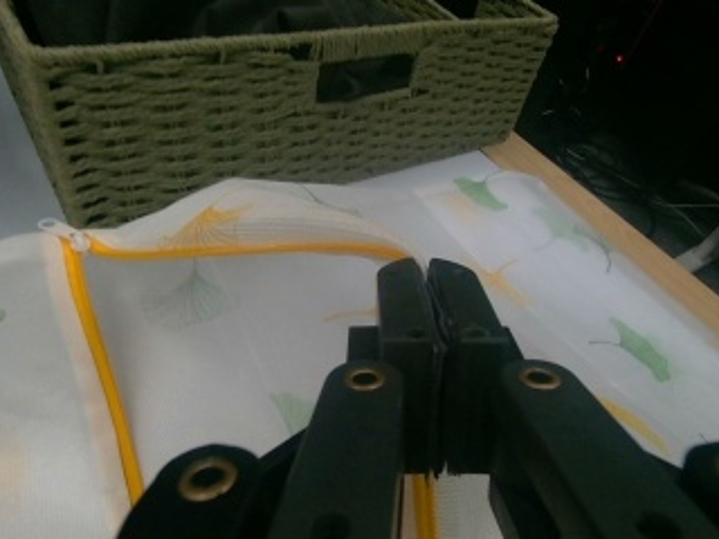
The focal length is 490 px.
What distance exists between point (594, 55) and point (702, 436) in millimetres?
1668

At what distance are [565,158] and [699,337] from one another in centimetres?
153.4

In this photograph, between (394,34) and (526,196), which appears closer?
(394,34)

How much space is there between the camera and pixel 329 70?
300 mm

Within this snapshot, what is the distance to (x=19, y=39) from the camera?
0.215 metres

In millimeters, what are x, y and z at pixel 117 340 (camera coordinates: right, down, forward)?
(-127, 37, 262)

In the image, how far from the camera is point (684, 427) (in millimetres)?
295

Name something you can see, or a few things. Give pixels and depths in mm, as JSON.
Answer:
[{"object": "laundry bag", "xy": [243, 326], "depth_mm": 281}]

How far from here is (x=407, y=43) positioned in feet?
1.044

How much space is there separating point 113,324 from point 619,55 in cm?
184.4

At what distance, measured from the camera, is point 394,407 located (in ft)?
0.215

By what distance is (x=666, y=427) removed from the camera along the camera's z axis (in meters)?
0.293

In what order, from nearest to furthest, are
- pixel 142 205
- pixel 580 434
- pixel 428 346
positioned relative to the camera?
pixel 580 434 → pixel 428 346 → pixel 142 205

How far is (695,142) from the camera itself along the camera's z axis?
1.480 meters

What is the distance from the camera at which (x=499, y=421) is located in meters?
0.072

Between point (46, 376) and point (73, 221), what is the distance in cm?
9.1

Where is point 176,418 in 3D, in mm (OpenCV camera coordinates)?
(-88, 72, 240)

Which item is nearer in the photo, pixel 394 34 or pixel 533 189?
pixel 394 34
